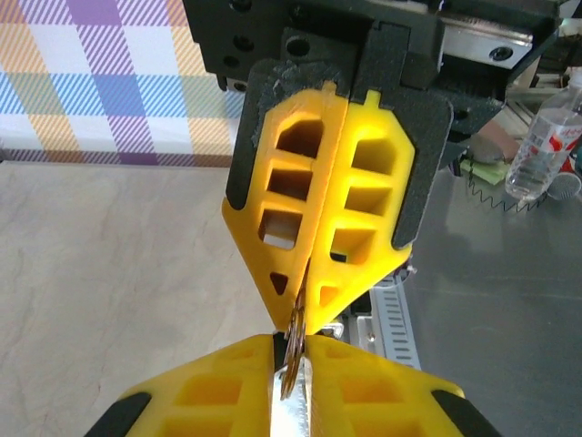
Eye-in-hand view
Order point [526, 387] and point [256, 54] by distance to the camera: which is closest? Answer: point [256, 54]
Order point [345, 180] and point [142, 292] by distance to the camera: which is closest? Answer: point [345, 180]
Order point [469, 225] and point [23, 365] by distance to the camera: which is closest? Answer: point [23, 365]
Determine the distance from point [23, 365] to point [446, 258]. No need to be exact. Answer: 593mm
Would point [446, 258] be more than 1000mm from the camera in this shot? (yes/no) Answer: no
